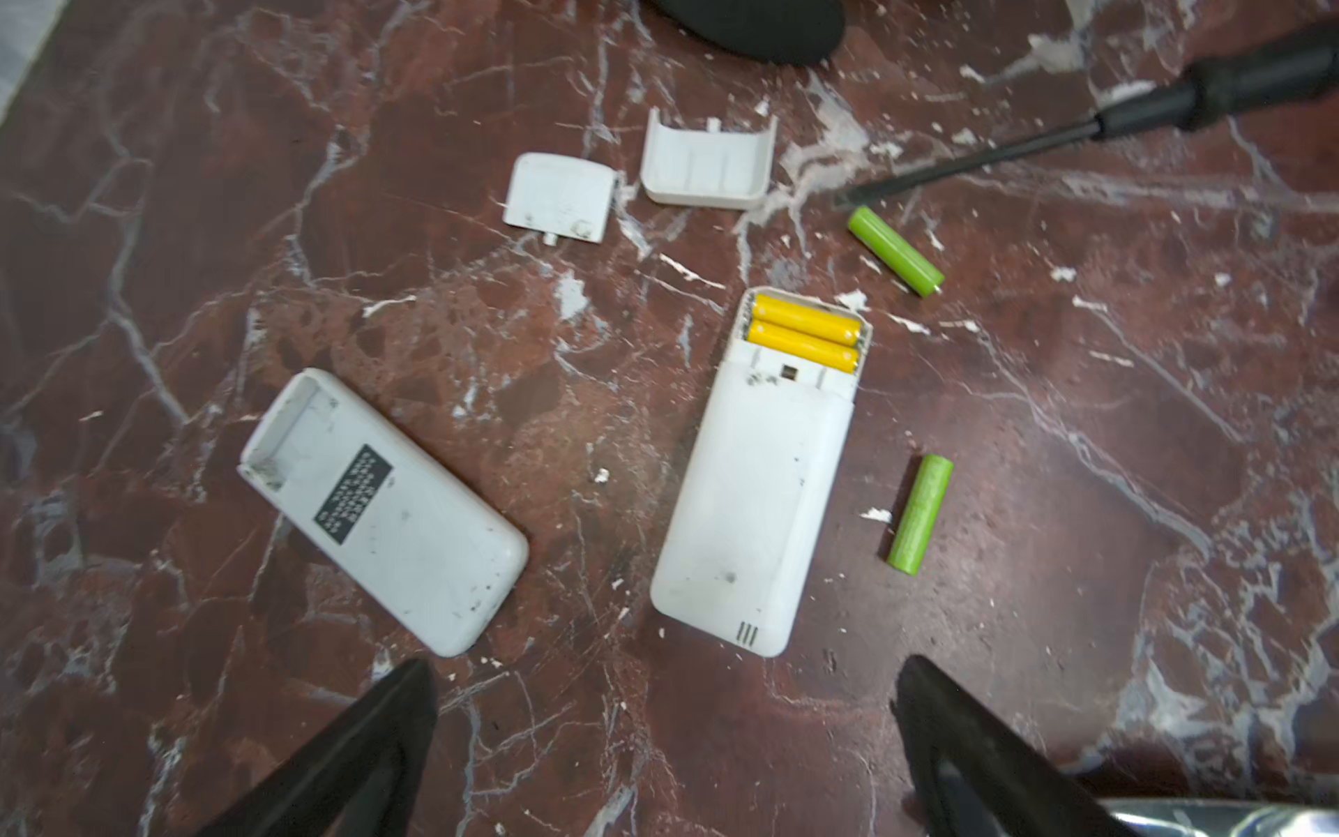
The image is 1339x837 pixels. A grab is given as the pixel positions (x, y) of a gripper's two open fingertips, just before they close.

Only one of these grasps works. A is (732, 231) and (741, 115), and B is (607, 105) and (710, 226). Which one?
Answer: A

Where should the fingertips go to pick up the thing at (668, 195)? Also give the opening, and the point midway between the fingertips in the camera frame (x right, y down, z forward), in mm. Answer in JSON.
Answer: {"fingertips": [[699, 236], [709, 149]], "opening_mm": 39, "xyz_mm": [17, -94, 210]}

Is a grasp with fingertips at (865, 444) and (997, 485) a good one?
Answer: Yes

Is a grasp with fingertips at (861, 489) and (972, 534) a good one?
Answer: Yes

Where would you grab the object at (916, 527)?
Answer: [[873, 495], [958, 529]]

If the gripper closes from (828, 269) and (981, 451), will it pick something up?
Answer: No

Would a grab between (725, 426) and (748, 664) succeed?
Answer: No

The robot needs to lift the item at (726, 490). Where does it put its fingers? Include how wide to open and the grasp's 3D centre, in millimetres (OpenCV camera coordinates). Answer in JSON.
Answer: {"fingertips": [[675, 423], [855, 491]], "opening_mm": 76, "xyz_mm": [39, 15, 191]}

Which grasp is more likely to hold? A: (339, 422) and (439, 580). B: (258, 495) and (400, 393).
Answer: B

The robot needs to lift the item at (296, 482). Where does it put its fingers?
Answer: [[341, 579], [441, 428]]

